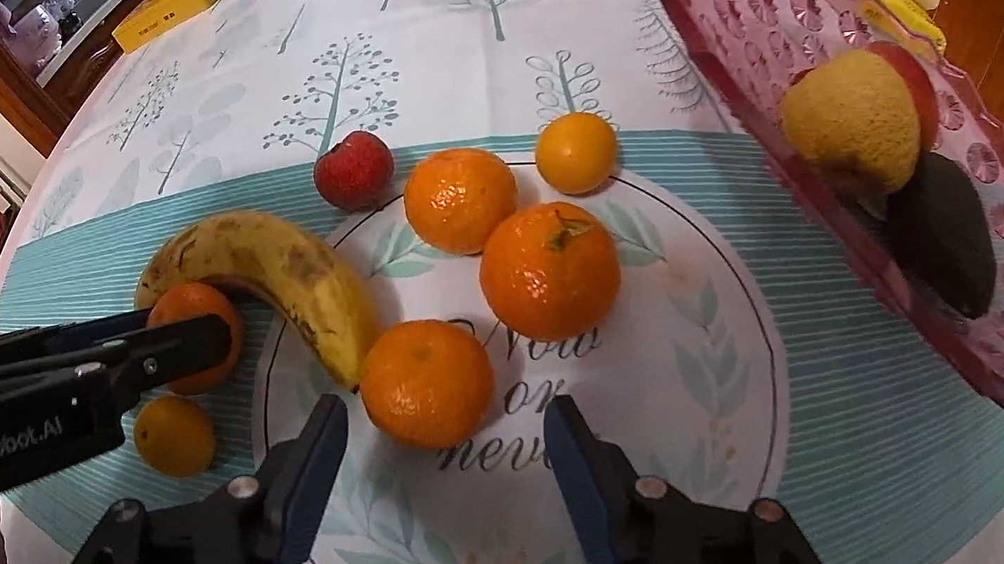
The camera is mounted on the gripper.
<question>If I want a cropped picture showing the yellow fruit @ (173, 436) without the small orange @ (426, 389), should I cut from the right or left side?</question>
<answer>right</answer>
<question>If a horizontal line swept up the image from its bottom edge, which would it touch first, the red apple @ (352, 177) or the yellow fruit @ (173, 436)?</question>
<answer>the yellow fruit</answer>
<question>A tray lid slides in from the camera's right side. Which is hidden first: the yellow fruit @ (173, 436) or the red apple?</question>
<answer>the red apple</answer>
